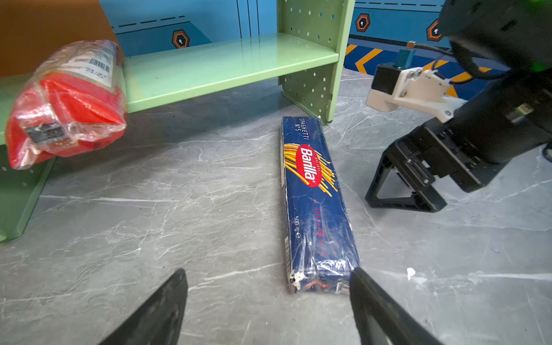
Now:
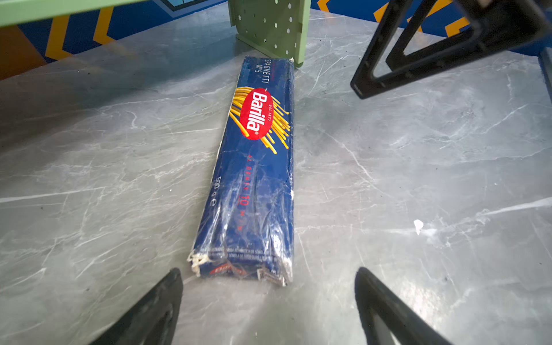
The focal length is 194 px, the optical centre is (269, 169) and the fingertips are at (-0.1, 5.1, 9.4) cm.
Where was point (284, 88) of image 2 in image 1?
[320, 142]
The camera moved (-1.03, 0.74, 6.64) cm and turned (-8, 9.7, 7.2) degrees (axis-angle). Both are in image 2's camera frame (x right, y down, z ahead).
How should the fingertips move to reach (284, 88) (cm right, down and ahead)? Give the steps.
Same point in image 1: (320, 142)
Lens distortion: small, but non-square pixels can throw off triangulation
Depth ≈ 23.0 cm
Right of the camera ≈ 1.8 cm
Down from the camera ≈ -8.9 cm
From the fingertips = (right, down, depth) − fingertips = (1.8, -8.9, 23.0) − (-0.1, 5.1, 9.4) = (1.9, -14.0, 13.6) cm
Is that point where the fingertips would close? no
